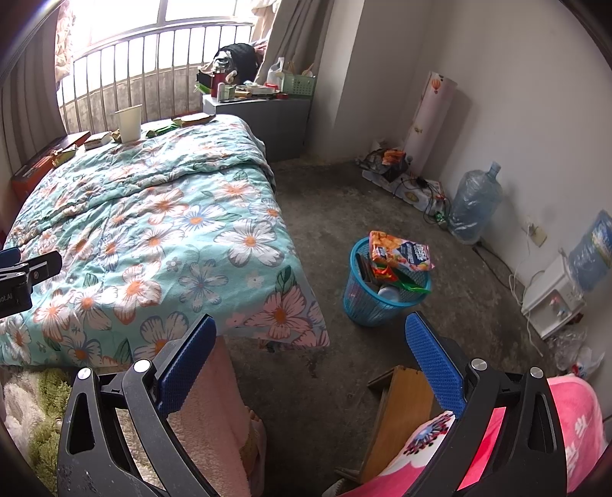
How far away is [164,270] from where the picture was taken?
195 mm

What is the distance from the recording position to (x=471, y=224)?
1095 millimetres

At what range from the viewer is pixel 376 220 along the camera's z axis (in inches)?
44.04

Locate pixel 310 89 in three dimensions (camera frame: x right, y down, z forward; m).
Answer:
(-0.020, -0.951, 1.136)

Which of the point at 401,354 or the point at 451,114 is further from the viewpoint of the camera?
the point at 451,114

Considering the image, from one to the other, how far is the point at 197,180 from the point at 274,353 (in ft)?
1.675

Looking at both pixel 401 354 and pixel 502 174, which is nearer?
pixel 401 354

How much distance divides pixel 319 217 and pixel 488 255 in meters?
1.062

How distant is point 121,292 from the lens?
163 millimetres

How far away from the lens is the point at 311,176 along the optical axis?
4.214ft

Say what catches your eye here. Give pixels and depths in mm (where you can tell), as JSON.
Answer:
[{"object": "white appliance", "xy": [551, 298]}, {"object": "blue mesh bin", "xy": [373, 298]}, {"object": "cluttered grey bedside cabinet", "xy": [264, 115], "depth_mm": 1073}, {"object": "cup", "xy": [129, 123]}]

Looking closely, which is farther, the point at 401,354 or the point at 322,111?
the point at 322,111

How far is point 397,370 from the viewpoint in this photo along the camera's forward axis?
0.455 meters

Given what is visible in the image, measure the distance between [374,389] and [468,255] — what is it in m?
0.931

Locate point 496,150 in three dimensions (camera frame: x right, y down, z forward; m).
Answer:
(1.076, -0.599, 0.969)

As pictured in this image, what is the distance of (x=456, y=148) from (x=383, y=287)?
1.198m

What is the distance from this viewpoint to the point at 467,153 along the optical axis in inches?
44.96

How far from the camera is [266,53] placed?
1.019 meters
